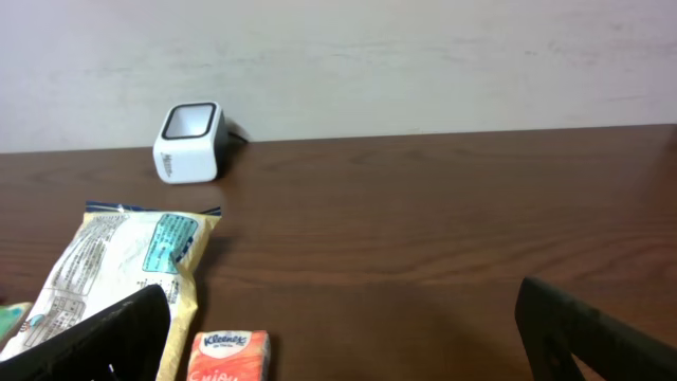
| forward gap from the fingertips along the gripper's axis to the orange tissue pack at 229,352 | 9 centimetres |
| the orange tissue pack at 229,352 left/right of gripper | left |
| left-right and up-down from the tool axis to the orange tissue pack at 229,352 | left 7 centimetres; down 12 centimetres |
